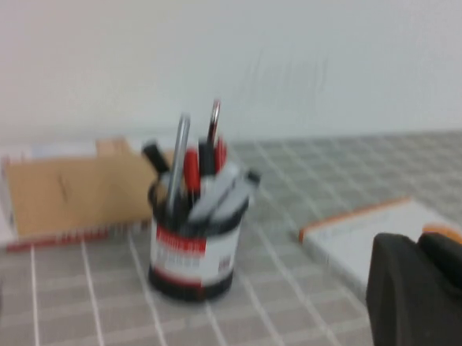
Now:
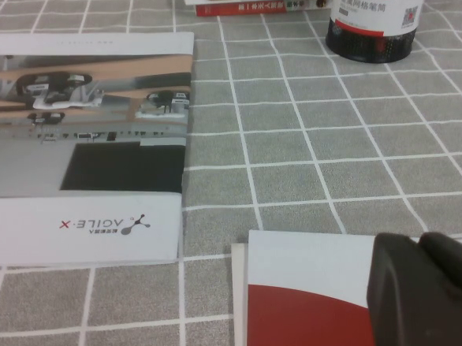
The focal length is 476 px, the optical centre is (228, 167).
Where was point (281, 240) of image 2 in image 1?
out of view
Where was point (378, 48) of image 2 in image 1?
[198, 293]
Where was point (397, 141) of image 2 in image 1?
out of view
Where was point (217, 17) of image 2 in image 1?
[31, 250]
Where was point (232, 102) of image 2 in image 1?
out of view
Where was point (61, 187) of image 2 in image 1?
out of view
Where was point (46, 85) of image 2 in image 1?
out of view
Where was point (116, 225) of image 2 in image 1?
out of view
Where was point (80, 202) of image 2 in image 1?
out of view
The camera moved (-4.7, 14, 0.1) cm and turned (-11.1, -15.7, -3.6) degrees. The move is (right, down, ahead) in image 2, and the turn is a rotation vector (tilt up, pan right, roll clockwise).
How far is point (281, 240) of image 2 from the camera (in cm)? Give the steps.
Same point in image 1: out of view, so can't triangulate
Depth ~ 27.7 cm
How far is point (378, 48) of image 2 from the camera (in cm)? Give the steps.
Same point in image 1: (198, 293)
Lens distortion: small
With the camera's turn undone = (198, 293) rotated by (11.1, 15.7, 3.6) degrees = (324, 201)
Shift in y = 201 - 48 = 153 px
Pixels from centre = 201 - 167 = 34 px
Depth = (focal length * move down - pixels from centre * move ahead) / shift = (476 * 14 - 34 * 0.1) / 153 = (6664 - 3.4) / 153 = 6660.6 / 153 = 43.5 cm
